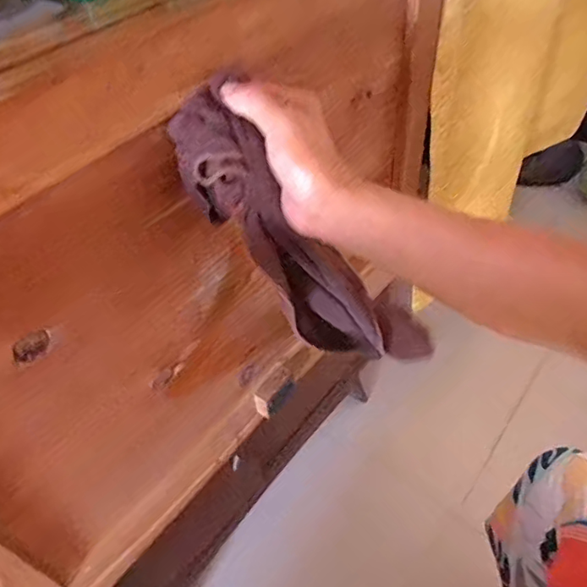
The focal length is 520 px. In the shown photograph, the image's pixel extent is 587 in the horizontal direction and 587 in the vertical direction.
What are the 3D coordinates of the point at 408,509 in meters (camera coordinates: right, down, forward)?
(0.258, 0.486, 1.174)

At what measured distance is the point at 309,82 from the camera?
1.527ft

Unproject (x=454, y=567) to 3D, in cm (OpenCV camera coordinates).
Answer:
(34.9, 59.2, 112.8)

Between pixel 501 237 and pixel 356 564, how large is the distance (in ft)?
3.329

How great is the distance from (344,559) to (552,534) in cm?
63.4

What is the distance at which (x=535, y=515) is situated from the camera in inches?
26.06

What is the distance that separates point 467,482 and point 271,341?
736 millimetres

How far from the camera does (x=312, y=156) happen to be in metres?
0.338

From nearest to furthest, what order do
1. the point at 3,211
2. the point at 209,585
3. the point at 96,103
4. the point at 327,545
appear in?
the point at 3,211 < the point at 96,103 < the point at 209,585 < the point at 327,545

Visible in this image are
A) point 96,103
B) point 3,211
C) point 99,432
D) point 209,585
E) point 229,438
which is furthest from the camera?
point 209,585

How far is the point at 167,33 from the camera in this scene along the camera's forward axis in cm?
38.3

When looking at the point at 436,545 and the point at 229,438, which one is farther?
the point at 436,545

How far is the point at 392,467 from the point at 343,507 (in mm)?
142

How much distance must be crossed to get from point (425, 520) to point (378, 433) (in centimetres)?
21.2

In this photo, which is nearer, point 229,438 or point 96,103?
point 96,103

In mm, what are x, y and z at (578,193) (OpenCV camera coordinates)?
(911, -320, 1662)

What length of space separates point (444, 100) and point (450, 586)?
0.986 meters

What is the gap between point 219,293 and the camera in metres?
0.533

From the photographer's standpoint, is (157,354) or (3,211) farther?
(157,354)

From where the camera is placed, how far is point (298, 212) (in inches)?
14.18

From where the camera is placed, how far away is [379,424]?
3.971 feet

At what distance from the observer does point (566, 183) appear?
1667 millimetres

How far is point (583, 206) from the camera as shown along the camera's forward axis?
1.668m
